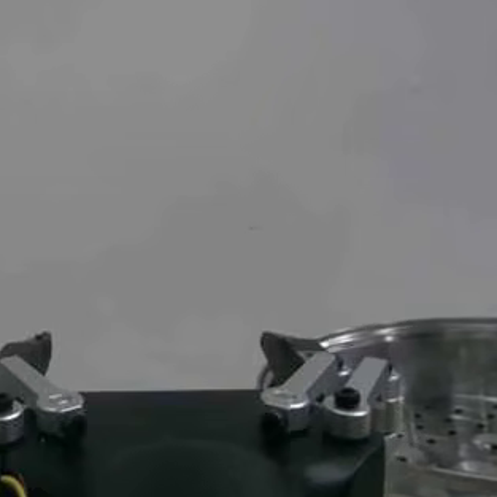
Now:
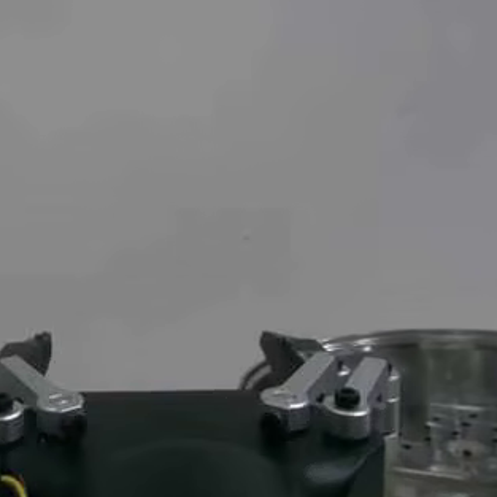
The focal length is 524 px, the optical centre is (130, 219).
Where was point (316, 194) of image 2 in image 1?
[325, 180]
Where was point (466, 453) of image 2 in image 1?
[494, 447]
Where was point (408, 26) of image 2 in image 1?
[419, 4]
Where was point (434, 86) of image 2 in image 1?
[445, 67]
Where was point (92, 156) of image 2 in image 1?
[91, 142]
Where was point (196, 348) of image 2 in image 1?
[201, 342]
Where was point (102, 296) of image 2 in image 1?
[103, 289]
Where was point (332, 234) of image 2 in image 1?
[342, 221]
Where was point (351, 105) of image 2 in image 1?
[361, 87]
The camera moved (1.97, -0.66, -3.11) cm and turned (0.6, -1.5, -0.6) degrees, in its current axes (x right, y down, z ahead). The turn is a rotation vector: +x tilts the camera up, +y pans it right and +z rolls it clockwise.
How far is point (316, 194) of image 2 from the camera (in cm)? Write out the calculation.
Match in image 1: (325, 180)
Lens distortion: small
Corrected for the turn = (325, 180) rotated by (-0.6, 1.5, 0.6) degrees = (341, 187)
Parallax in x = 341 - 316 = 25 px
Pixels from centre = 341 - 130 = 211 px
Depth = (focal length × move right - pixels from centre × move ahead) / parallax = (524 × 1.97 - 211 × (-3.11)) / 25 = (1032.28 - (-656.21)) / 25 = 1688.49 / 25 = 67.5 cm
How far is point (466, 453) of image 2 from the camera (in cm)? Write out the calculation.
Match in image 1: (494, 447)
Lens distortion: too large to triangulate
Depth by eye ≈ 43.2 cm
